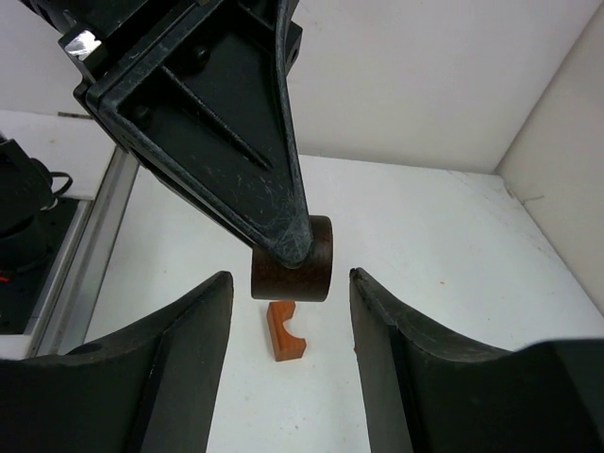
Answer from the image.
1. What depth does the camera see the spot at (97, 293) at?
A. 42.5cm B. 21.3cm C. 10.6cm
A
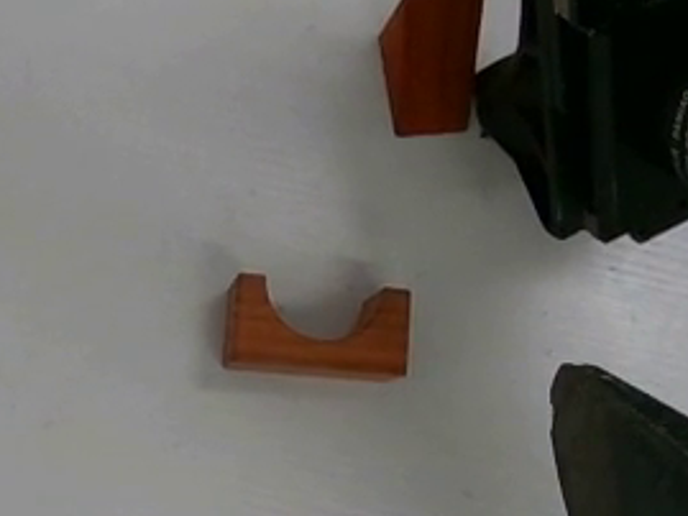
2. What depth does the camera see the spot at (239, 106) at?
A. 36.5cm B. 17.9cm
A
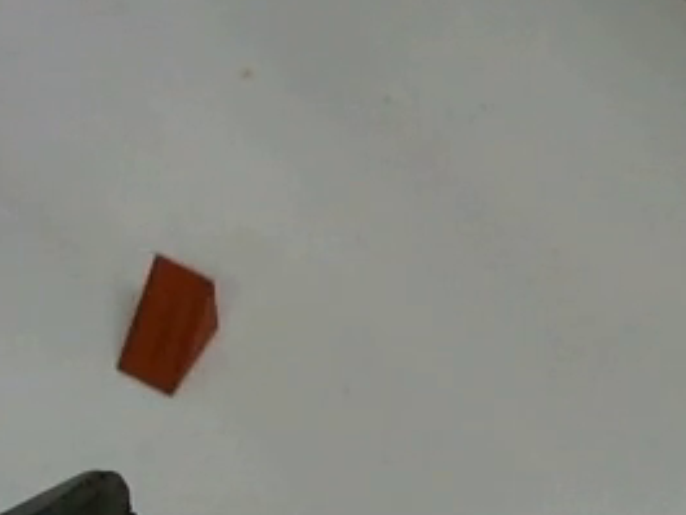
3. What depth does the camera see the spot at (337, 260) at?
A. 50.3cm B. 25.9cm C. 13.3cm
A
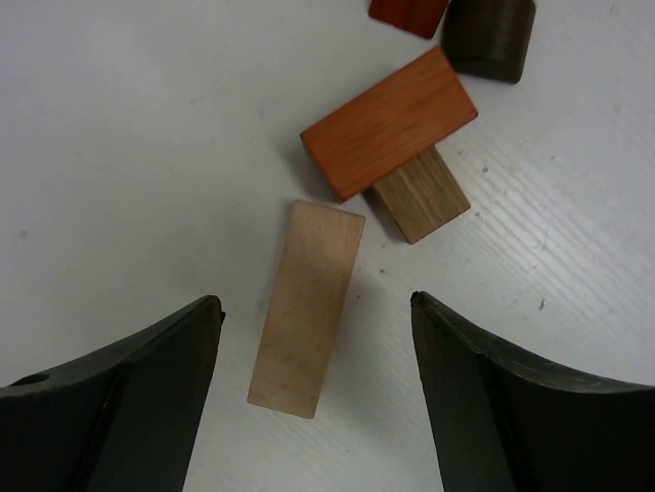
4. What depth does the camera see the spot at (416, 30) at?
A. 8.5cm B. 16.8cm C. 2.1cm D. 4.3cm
B
